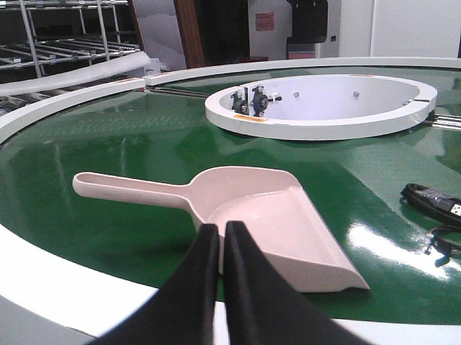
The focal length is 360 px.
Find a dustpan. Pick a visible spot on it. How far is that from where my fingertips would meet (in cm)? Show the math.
Where the fingertips would meet: pixel (220, 246), depth ~ 12.0 cm
Dustpan: pixel (252, 216), depth ~ 45.3 cm
Forward = object depth - fingertip depth = 45.3 - 12.0 = 33.3 cm
Right of the fingertips ~ 4.1 cm
Down from the fingertips ~ 4.6 cm
Distance = sqrt(forward**2 + right**2 + down**2) = sqrt(33.3**2 + 4.1**2 + 4.6**2) = 33.9 cm
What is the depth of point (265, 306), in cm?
7.0
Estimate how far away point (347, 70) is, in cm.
157.2
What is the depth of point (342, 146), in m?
0.682
